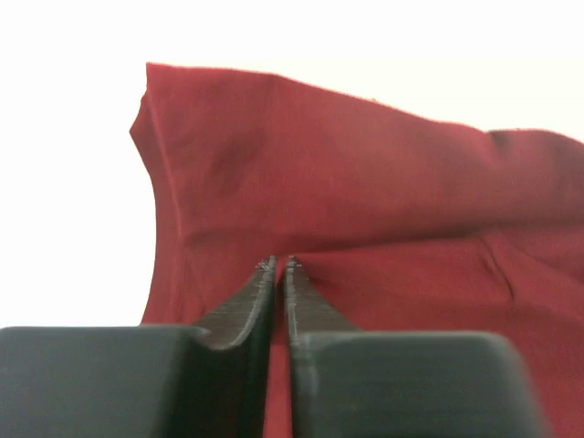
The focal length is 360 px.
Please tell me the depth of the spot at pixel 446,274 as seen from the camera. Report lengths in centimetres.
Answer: ~16.4 centimeters
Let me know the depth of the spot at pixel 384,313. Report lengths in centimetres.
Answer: ~16.1 centimeters
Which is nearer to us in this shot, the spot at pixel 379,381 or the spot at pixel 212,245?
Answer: The spot at pixel 379,381
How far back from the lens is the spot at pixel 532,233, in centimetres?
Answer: ~16.9 centimeters
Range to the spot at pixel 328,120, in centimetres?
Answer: ~16.9 centimeters
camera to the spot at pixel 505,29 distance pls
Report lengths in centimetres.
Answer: ~17.6 centimeters
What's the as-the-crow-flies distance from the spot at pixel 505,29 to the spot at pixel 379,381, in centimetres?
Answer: ~20.6 centimeters
